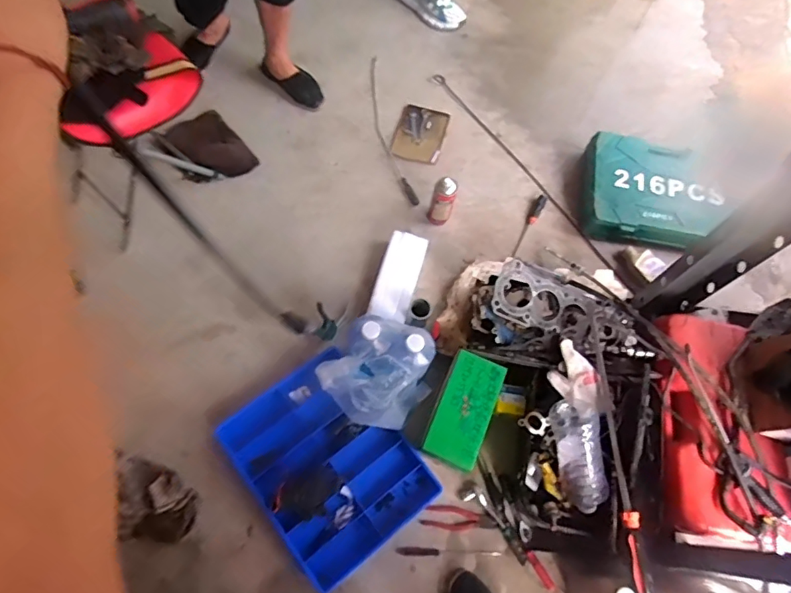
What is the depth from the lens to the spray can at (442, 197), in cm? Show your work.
Edges: (450, 177), (435, 225)
True size across the line of sight ≈ 13.9 cm
Size in pixels = √((450 − 435)² + (225 − 177)²) = 50 px
Focal length ≈ 510 px
Distance from the camera = focal length × true size ÷ size in pixels = 510 × 13.9 ÷ 50 = 141.8 cm
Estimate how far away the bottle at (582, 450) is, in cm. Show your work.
Edges: (565, 400), (586, 514)
True size across the line of sight ≈ 25.0 cm
Size in pixels = √((586 − 565)² + (514 − 400)²) = 116 px
Distance from the camera = focal length × true size ÷ size in pixels = 510 × 25.0 ÷ 116 = 109.9 cm
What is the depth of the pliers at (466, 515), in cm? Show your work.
Edges: (425, 510), (494, 525)
True size across the line of sight ≈ 16.6 cm
Size in pixels = √((494 − 425)² + (525 − 510)²) = 71 px
Distance from the camera = focal length × true size ÷ size in pixels = 510 × 16.6 ÷ 71 = 119.2 cm
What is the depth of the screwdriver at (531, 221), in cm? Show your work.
Edges: (543, 194), (510, 256)
True size across the line of sight ≈ 20.8 cm
Size in pixels = √((543 − 510)² + (256 − 194)²) = 70 px
Distance from the camera = focal length × true size ÷ size in pixels = 510 × 20.8 ÷ 70 = 151.5 cm
